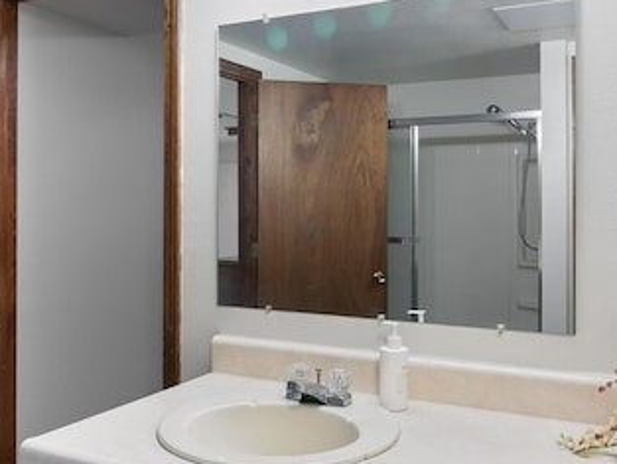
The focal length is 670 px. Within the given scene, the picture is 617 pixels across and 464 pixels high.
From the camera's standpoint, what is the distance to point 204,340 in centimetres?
185

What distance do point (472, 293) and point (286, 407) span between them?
1.59 ft

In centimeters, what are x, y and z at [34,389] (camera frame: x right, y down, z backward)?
(-101, 58, -247)

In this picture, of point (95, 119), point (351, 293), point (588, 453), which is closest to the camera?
point (588, 453)

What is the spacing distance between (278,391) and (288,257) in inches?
13.8

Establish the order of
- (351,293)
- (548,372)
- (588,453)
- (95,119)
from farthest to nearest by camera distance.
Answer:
(95,119), (351,293), (548,372), (588,453)

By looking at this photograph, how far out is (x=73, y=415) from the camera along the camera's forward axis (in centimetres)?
265

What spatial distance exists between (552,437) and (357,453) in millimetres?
395

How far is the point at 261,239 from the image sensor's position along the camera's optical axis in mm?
1776

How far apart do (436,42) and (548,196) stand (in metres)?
0.43

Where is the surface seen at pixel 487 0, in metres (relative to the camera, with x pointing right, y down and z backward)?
(0.40, -0.51, -1.47)

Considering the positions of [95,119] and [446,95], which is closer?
[446,95]

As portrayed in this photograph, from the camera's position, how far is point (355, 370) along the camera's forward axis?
1581 mm

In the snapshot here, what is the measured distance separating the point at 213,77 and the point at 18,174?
3.15 ft

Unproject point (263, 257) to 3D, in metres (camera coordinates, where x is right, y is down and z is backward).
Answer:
(-0.12, 0.07, -1.78)

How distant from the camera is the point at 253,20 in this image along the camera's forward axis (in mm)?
1752

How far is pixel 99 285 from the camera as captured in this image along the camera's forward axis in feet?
9.04

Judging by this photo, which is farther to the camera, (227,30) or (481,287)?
(227,30)

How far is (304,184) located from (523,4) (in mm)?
667

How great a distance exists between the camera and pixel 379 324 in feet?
5.31

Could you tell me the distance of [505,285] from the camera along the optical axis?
147 centimetres

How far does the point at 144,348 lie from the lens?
296 centimetres
